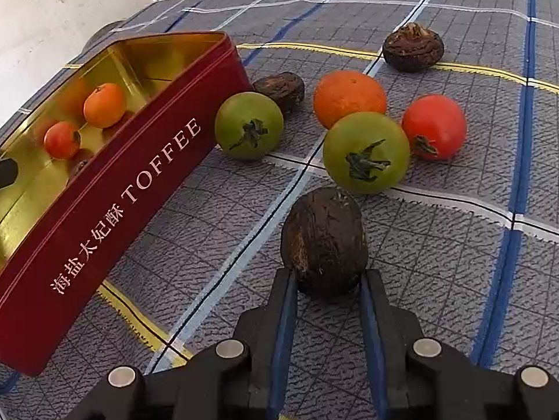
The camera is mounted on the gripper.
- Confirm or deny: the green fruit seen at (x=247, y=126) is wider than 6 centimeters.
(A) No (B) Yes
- A
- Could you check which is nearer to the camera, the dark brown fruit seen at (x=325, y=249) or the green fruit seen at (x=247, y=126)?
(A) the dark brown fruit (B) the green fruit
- A
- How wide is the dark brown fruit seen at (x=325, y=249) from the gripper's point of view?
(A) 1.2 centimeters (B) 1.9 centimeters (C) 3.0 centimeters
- C
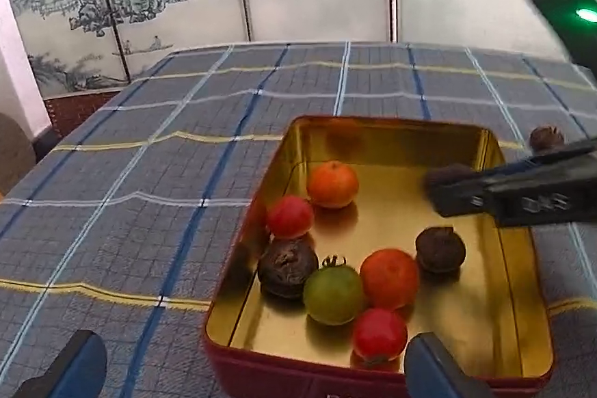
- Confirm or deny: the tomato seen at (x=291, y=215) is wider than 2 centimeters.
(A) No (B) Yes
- B
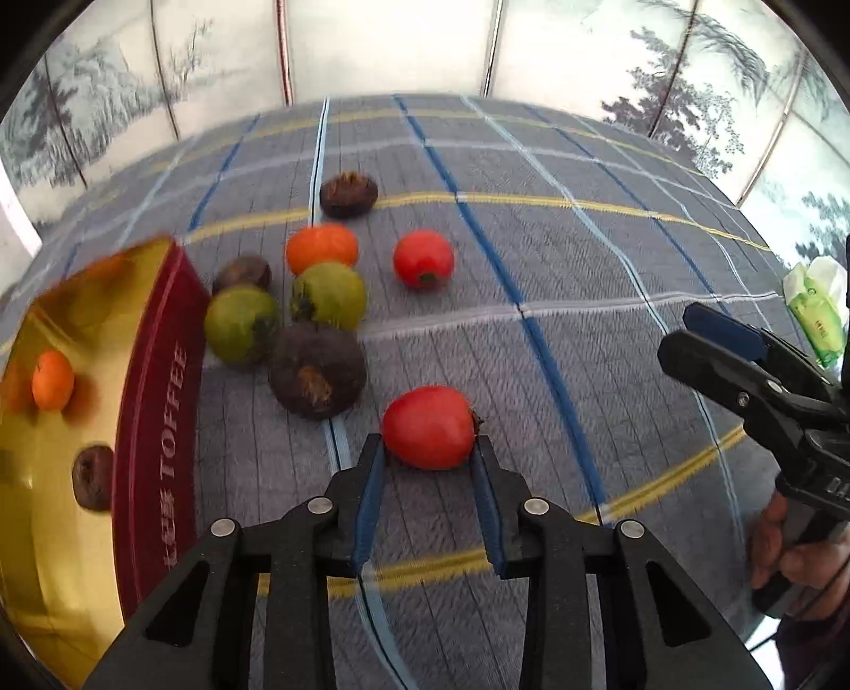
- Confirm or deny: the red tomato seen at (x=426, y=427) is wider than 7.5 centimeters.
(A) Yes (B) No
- B
